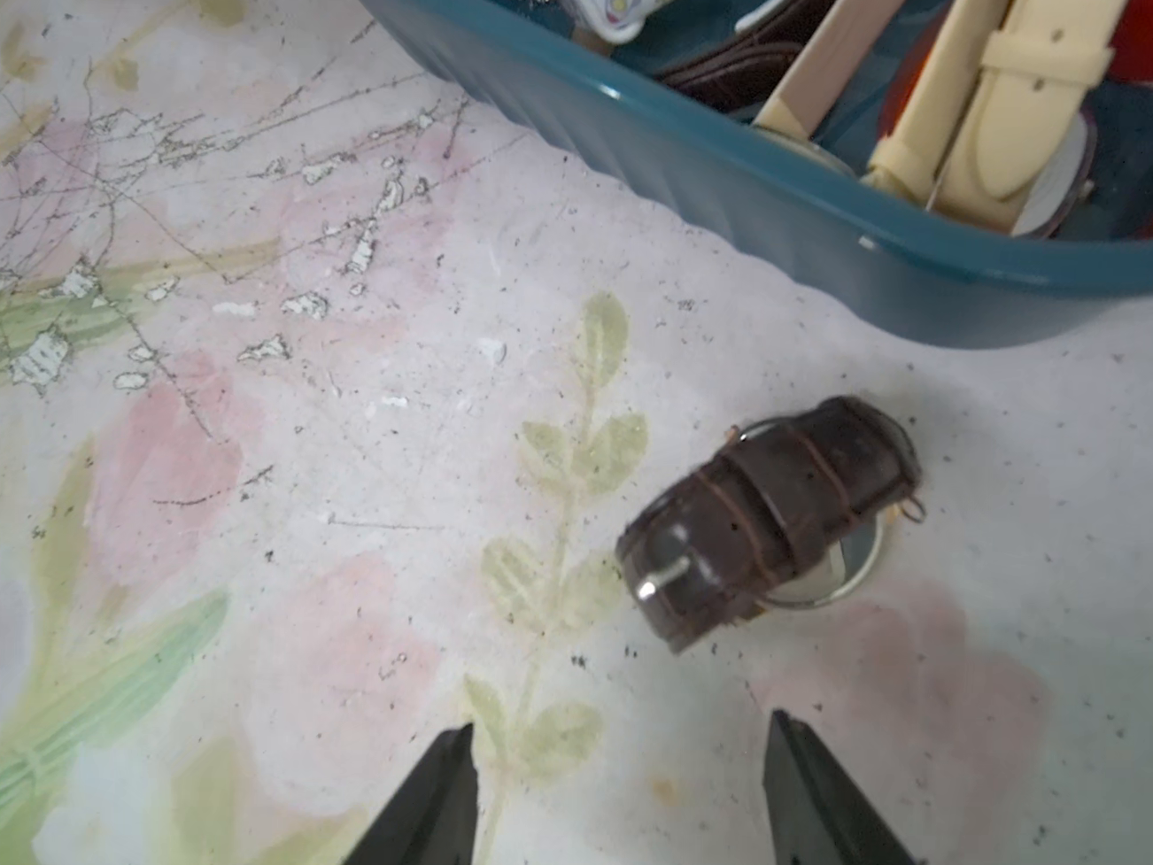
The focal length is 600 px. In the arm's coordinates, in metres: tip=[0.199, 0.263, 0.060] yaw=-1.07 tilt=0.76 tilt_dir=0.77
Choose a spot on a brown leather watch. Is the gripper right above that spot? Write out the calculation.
Brown leather watch: at (769, 526)
Going straight down, the gripper lands at: (669, 708)
Gap right in the image: about 0.026 m
Gap up in the image: about 0.033 m
Image right, in the arm's axes = (cos(yaw), sin(yaw)) = (cos(-1.07), sin(-1.07)) = (0.480, -0.877)
Image up, in the arm's axes = (-sin(yaw), cos(yaw)) = (0.877, 0.480)
Move = gap right * image right + gap up * image up = 0.026 * (0.480, -0.877) + 0.033 * (0.877, 0.480) = (0.041, -0.007) m
Target = tip + move = (0.199, 0.263) + (0.041, -0.007) = (0.240, 0.256) m
Distance to move = sqrt(0.041^2 + (-0.007)^2) = 0.042 m
Lined up (within 0.02 m)? 0.042 >= 0.02, so no
